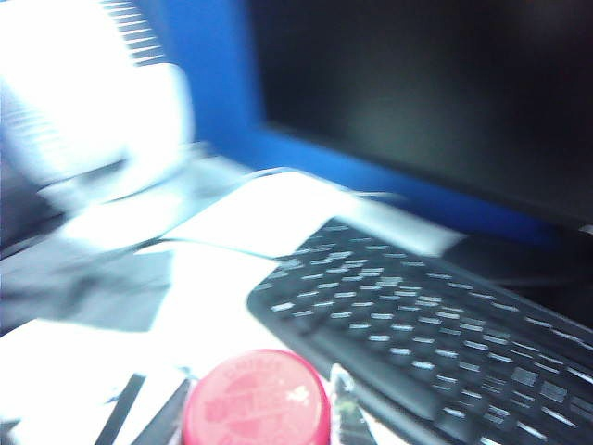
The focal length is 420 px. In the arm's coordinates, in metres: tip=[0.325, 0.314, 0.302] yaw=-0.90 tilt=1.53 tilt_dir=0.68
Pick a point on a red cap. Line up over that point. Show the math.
Red cap: at (262, 398)
Going straight down, the gripper lands at: (262, 385)
Error right in the picture ~ 0.000 m
Error up in the picture ~ -0.004 m
Picture right, in the arm's axes = (cos(yaw), sin(yaw)) = (cos(-0.90), sin(-0.90)) = (0.622, -0.783)
Picture up, in the arm's axes = (-sin(yaw), cos(yaw)) = (0.783, 0.622)
Move = error right * picture right + error up * picture up = 0.000 * (0.622, -0.783) + (-0.004) * (0.783, 0.622) = (-0.003, -0.002) m
New position = tip + move = (0.325, 0.314) + (-0.003, -0.002) = (0.322, 0.312) m
Length of the move = sqrt((-0.003)**2 + (-0.002)**2) = 0.004 m
Already lined up (within 0.02 m)? 0.004 < 0.02, so yes
